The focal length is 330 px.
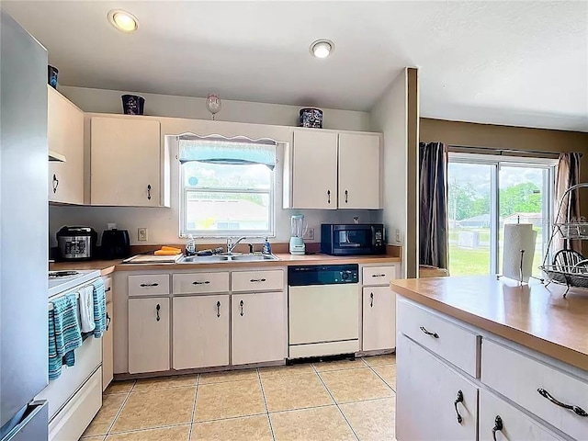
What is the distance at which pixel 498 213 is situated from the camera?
3836 millimetres

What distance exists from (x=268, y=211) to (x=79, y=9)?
80.9 inches

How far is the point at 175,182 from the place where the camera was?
2.99m

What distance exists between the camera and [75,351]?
170cm

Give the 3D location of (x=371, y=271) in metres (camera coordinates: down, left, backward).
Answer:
(0.44, -0.67, -2.80)

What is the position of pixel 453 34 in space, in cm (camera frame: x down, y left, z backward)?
(-135, -116, -237)

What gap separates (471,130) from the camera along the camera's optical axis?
3715mm

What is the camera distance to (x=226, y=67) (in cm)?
268

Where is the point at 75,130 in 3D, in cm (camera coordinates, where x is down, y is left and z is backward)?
(-67, 163, -243)

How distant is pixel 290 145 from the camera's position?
2.96 m

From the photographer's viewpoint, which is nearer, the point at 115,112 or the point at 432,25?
the point at 432,25

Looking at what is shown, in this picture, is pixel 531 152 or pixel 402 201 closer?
pixel 402 201

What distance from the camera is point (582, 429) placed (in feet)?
2.47

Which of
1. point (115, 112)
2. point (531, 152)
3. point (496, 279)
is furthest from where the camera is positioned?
point (531, 152)

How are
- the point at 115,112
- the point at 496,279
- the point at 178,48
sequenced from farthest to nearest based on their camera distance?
1. the point at 115,112
2. the point at 178,48
3. the point at 496,279

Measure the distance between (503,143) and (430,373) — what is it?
11.5ft

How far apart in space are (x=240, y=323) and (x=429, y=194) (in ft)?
7.71

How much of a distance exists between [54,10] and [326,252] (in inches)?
106

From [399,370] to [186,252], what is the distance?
6.82 feet

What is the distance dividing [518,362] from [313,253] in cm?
234

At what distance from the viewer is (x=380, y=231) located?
3.02 m

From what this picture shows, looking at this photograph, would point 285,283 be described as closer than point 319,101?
Yes

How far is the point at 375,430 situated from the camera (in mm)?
1840
